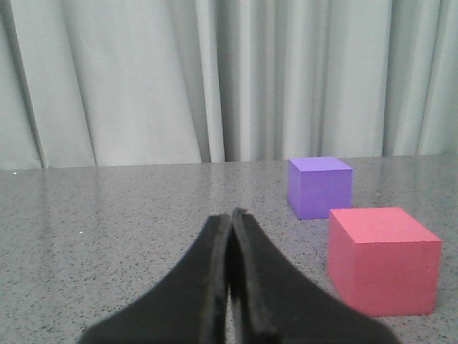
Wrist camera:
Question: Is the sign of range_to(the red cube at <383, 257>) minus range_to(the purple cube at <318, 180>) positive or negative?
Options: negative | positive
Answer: negative

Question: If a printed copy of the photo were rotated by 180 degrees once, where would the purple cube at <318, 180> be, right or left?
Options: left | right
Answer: left

